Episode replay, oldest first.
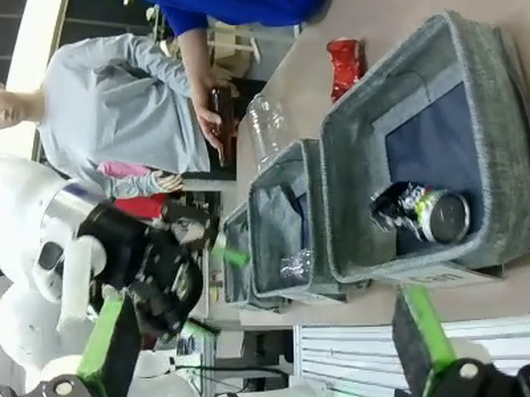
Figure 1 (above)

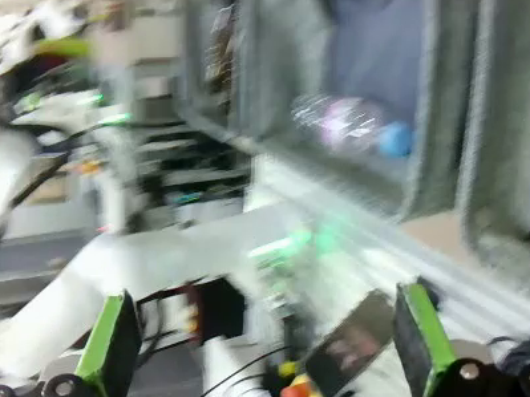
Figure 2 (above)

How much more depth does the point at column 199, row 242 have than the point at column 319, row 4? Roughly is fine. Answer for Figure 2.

Around 367 millimeters

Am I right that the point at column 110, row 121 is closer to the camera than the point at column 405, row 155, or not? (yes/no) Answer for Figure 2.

No

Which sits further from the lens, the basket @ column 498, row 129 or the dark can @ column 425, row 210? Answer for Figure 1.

The dark can

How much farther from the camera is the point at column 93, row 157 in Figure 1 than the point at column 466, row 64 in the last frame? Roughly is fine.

1040 millimeters

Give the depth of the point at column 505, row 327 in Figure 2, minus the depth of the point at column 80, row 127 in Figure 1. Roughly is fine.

-764 millimeters

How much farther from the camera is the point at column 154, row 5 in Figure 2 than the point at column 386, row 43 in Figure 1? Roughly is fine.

1433 millimeters

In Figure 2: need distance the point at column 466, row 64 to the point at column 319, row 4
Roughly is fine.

Around 246 millimeters

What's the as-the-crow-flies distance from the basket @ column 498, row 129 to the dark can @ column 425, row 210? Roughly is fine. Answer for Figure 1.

Around 132 millimeters

